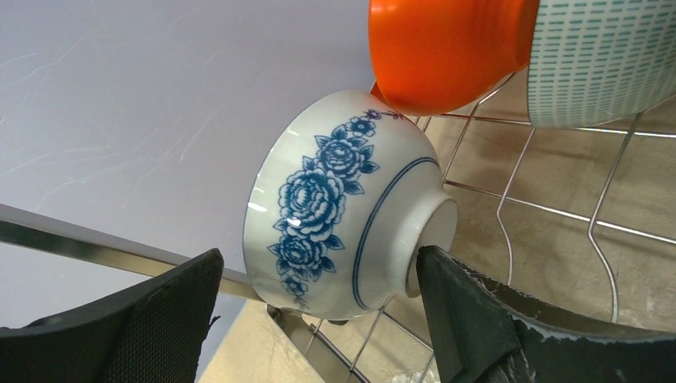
- From the tips of the fingers, how far is it to the rack at (x=336, y=366) (cm)? Leave out the unit.
= 7.9
- L/R offset to the blue-patterned bowl at (x=351, y=205) from the tips (cm)? Leave out the unit. Count right as positive.
= 1.1
